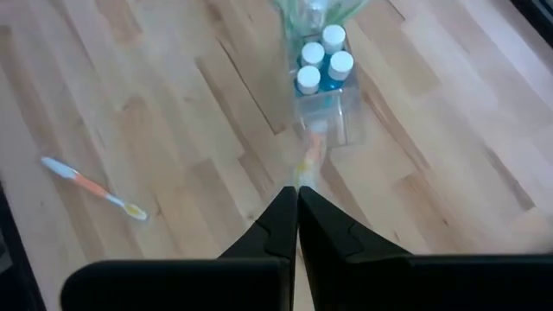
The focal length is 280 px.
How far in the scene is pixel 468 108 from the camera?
0.350 meters

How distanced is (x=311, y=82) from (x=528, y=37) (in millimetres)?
313

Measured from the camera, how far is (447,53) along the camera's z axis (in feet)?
1.196

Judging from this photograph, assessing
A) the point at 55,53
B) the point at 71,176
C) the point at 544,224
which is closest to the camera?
the point at 544,224

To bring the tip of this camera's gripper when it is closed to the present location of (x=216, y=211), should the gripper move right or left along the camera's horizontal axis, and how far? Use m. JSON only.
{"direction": "left", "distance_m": 0.084}

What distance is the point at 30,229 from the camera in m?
0.371

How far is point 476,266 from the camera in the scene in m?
0.035

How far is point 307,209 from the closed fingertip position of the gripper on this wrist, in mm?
20

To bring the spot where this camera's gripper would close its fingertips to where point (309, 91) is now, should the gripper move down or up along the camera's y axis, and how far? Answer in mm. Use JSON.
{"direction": "up", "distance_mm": 80}

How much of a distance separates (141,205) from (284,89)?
0.242 metres

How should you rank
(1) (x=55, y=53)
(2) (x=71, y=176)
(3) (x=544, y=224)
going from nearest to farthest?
(3) (x=544, y=224) < (2) (x=71, y=176) < (1) (x=55, y=53)

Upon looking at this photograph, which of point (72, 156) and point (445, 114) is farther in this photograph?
point (72, 156)

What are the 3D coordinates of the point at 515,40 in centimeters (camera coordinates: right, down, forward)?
(31.1, -14.6, 36.0)

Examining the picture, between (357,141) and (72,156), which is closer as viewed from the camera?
(357,141)

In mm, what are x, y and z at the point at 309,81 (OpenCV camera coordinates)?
(34, -70, 273)

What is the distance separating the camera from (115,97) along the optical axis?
0.394m

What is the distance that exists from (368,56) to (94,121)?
1.268ft

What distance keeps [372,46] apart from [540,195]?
0.879 feet

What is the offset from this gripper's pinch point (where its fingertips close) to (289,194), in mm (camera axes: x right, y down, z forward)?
(-5, -4, -11)

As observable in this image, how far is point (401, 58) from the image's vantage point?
14.52 inches

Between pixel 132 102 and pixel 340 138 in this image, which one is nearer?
pixel 340 138

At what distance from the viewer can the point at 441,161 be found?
342mm

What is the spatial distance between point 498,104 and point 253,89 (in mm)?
311

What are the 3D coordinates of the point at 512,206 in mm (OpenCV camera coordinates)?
(279, 62, 326)

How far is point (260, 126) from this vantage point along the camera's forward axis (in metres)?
0.369

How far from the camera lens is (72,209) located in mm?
371

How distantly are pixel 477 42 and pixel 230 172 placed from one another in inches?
14.31
